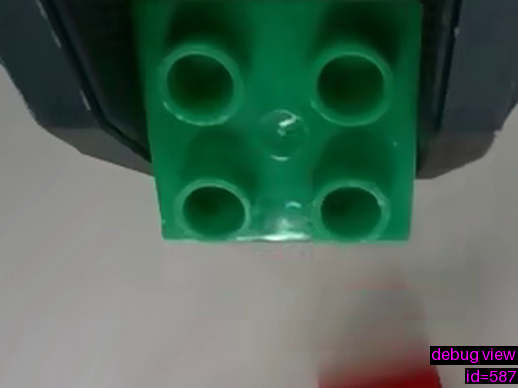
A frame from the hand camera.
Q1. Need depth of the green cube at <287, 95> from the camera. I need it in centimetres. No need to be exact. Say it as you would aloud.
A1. eight centimetres

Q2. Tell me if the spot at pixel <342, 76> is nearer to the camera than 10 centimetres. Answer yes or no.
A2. yes

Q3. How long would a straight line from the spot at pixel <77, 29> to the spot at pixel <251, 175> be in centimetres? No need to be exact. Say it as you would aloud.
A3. three centimetres

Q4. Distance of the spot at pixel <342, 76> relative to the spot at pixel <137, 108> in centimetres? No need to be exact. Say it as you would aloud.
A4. two centimetres

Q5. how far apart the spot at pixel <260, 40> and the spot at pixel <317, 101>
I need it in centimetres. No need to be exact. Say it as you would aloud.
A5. one centimetre

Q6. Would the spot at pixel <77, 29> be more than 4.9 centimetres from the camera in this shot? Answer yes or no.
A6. yes

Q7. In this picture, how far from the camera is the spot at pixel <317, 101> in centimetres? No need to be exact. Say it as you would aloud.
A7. eight centimetres

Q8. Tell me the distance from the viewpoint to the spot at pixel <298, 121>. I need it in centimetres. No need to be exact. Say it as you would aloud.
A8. nine centimetres

